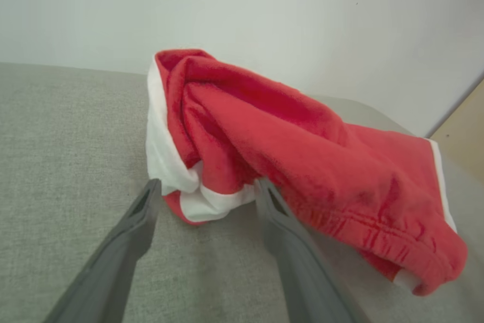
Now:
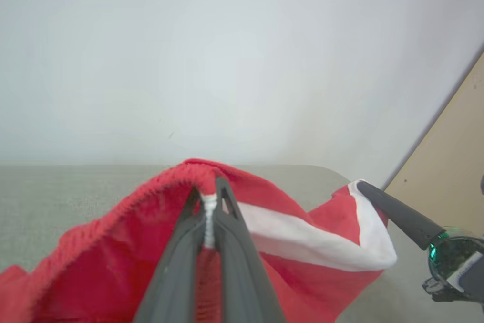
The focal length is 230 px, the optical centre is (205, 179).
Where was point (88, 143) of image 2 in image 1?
[101, 42]
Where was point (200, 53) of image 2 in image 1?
out of view
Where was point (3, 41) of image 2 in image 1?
out of view
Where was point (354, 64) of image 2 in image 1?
out of view
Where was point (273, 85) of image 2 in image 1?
out of view
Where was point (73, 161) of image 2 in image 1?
[86, 63]
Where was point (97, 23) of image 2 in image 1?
out of view
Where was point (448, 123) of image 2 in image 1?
out of view
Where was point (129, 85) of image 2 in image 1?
out of view
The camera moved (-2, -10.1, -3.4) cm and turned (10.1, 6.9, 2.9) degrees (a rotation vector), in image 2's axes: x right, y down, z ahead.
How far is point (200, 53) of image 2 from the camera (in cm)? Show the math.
In image 1: out of view, so can't triangulate
Depth ≈ 48.9 cm
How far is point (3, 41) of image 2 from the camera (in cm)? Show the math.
In image 1: out of view, so can't triangulate
Depth ≈ 34.6 cm
